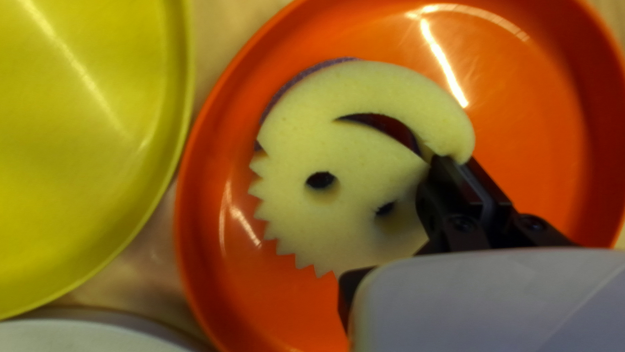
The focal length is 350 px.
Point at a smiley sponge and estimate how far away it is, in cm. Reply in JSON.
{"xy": [352, 144], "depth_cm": 14.4}
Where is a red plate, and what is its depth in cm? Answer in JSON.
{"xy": [520, 130], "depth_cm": 19.9}
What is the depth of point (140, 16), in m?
0.152
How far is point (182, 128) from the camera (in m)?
0.150
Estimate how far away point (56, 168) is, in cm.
16.5
